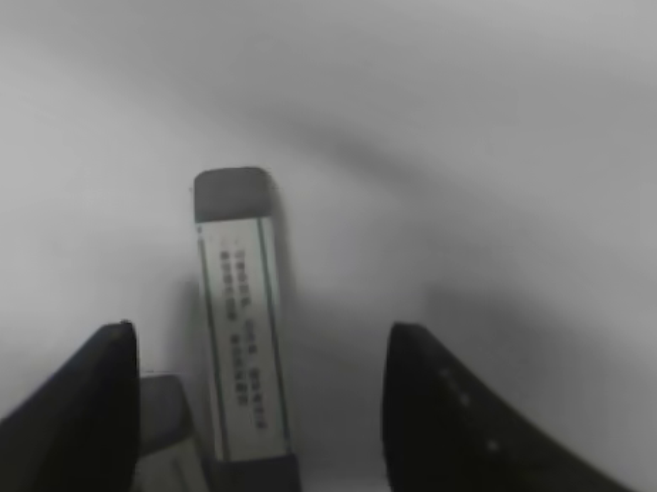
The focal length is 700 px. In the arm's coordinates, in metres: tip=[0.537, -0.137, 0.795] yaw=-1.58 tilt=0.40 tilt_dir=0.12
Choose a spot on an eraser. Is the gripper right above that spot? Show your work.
Eraser: pixel (245, 333)
Going straight down, the gripper lands at: (262, 346)
Gap right in the picture ≈ -0.004 m
Gap up in the picture ≈ 0.002 m
Picture right, in the arm's axes = (cos(yaw), sin(yaw)) = (cos(-1.58), sin(-1.58)) = (-0.009, -1.000)
Picture up, in the arm's axes = (-sin(yaw), cos(yaw)) = (1.000, -0.009)
Move = gap right × picture right + gap up × picture up = -0.004 × (-0.009, -1.000) + 0.002 × (1.000, -0.009) = (0.002, 0.004) m
Target = tip + move = (0.537, -0.137) + (0.002, 0.004) = (0.539, -0.133) m
Distance to move = √(0.002² + 0.004²) = 0.004 m
Lined up (within 0.02 m)? 0.004 < 0.02, so yes
